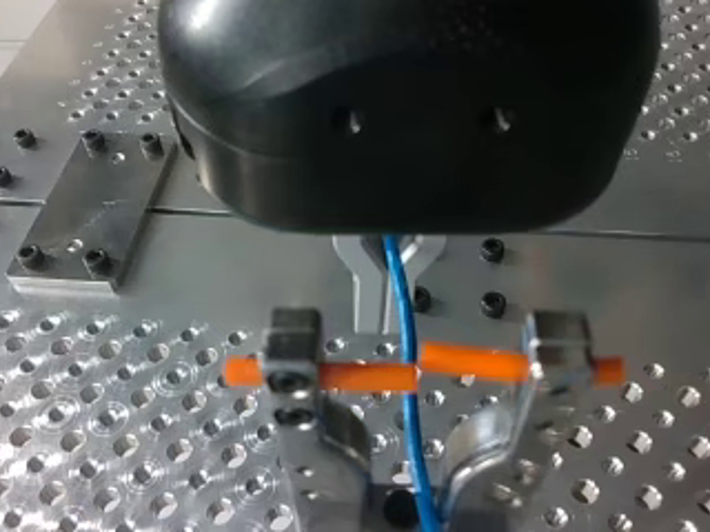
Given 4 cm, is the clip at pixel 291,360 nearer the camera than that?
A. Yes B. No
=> B
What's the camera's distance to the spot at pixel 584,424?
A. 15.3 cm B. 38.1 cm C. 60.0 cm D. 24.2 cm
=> D
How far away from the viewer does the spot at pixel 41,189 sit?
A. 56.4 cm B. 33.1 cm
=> B
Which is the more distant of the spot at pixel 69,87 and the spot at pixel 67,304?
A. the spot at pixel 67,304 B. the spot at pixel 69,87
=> B
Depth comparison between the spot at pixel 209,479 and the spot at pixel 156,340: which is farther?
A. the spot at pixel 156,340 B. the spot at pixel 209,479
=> A
